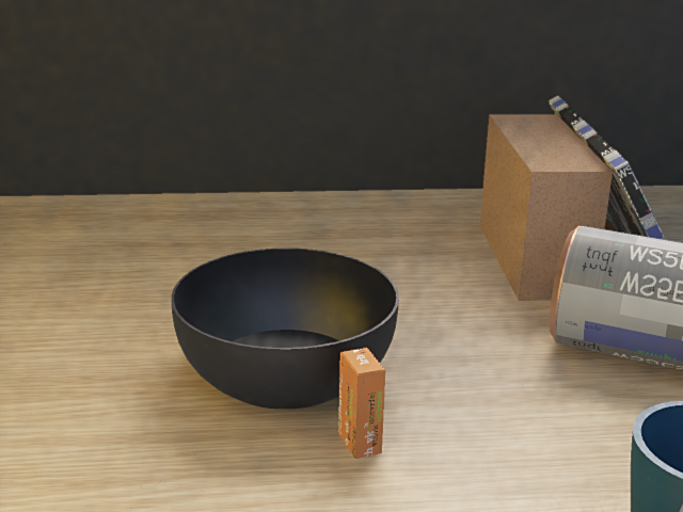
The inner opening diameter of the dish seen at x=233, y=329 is 125 mm.
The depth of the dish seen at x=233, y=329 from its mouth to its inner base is 47 mm.
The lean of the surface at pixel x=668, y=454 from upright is 7°.
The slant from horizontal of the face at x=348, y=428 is 90°.
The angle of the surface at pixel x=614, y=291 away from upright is 26°.
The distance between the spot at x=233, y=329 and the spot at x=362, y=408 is 143 mm.
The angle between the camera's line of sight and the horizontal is 24°.
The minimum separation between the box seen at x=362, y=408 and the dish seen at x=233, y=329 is 6 mm.
